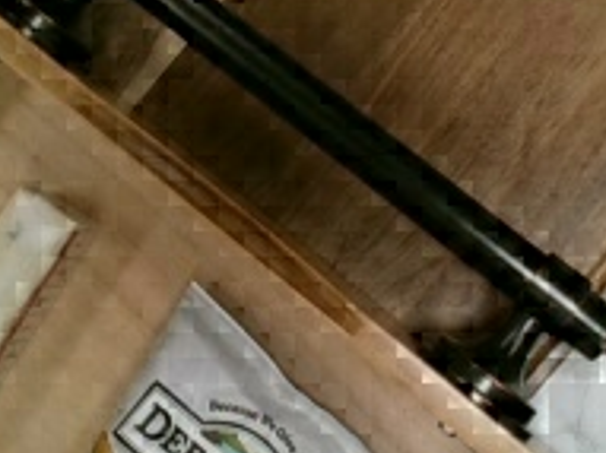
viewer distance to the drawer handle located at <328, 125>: 15 inches
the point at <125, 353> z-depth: 18 inches
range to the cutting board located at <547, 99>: 17 inches
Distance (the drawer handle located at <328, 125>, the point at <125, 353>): 6 inches
